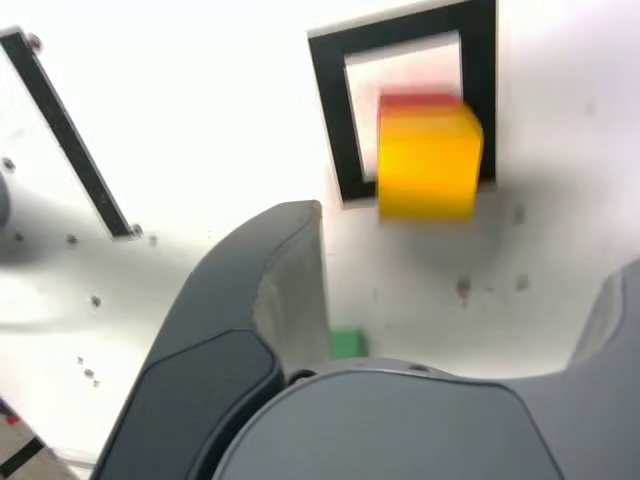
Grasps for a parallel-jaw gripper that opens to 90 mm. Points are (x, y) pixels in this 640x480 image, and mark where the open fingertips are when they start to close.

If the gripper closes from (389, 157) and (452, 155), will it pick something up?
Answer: No

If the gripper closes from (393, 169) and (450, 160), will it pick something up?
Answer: No

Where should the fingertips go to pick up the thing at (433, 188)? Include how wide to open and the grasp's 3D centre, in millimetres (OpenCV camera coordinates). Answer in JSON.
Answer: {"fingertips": [[356, 157], [488, 155]], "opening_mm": 65, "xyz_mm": [52, -43, 196]}

